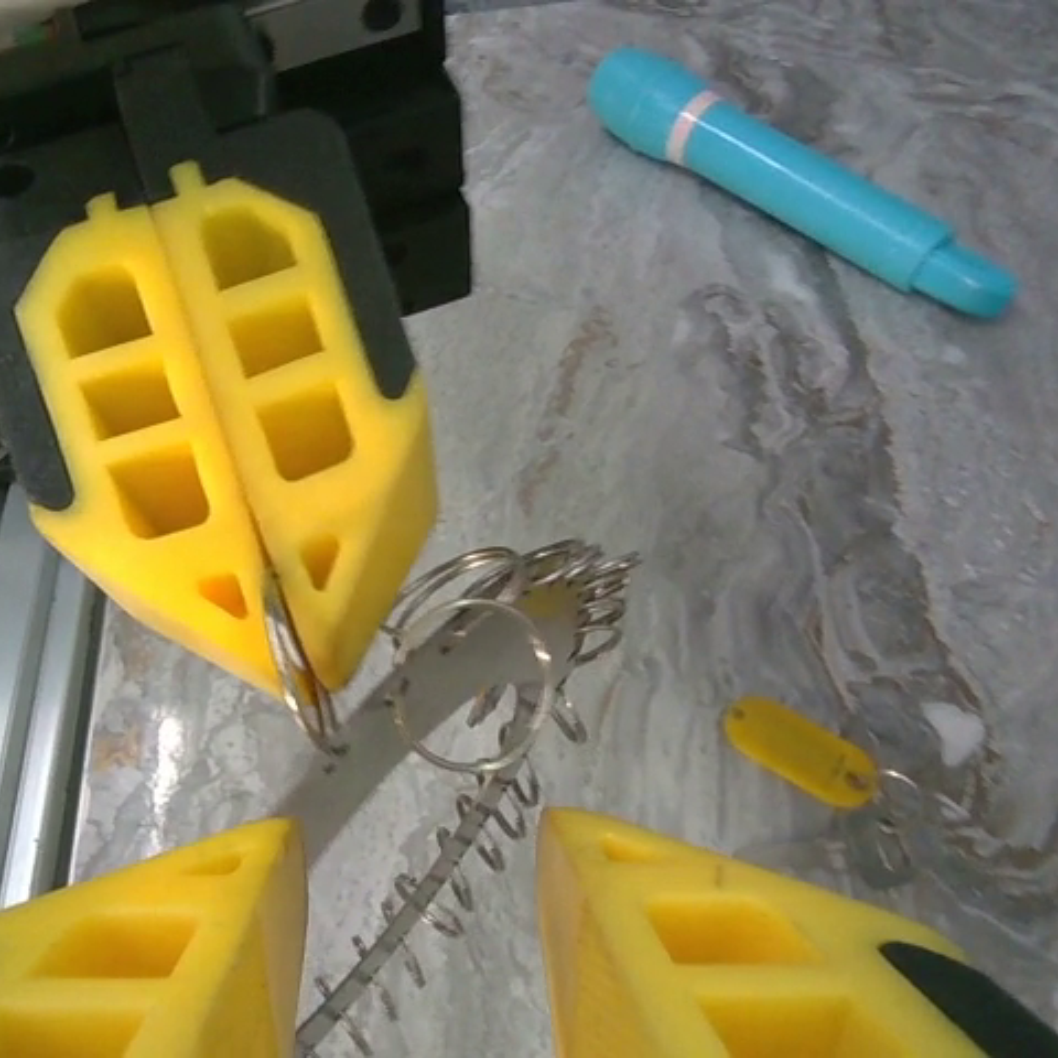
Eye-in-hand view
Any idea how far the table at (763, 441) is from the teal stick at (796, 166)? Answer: Approximately 148 mm
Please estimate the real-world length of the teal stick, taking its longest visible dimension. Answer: Approximately 233 mm
